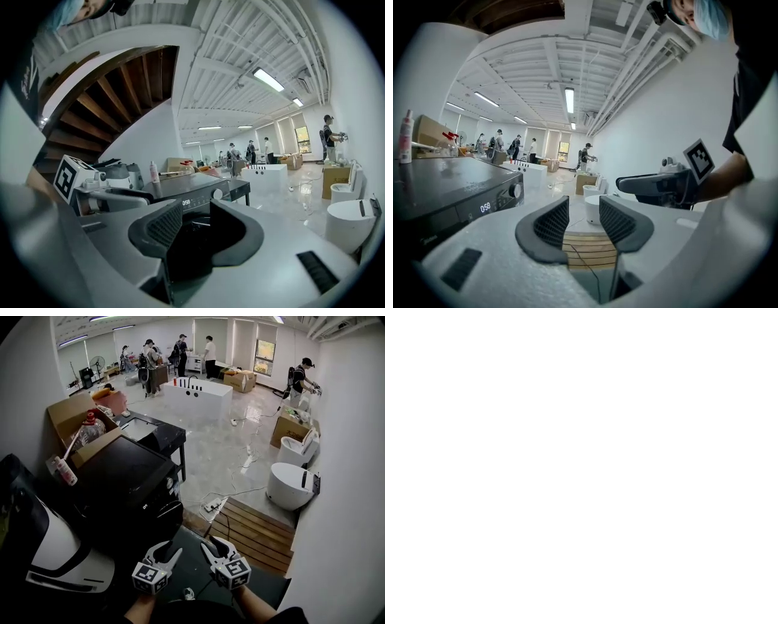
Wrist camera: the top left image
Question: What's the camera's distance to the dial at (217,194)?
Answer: 49.3cm

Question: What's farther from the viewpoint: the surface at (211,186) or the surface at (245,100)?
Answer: the surface at (245,100)

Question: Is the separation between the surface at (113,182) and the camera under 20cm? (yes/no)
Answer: no

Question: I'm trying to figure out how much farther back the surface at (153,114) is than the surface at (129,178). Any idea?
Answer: 102.8cm

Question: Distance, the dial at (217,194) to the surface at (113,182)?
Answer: 71.3cm

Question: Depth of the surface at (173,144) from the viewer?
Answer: 196.3cm

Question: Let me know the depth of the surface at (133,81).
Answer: 97.7cm

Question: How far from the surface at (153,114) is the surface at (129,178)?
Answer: 154.4cm

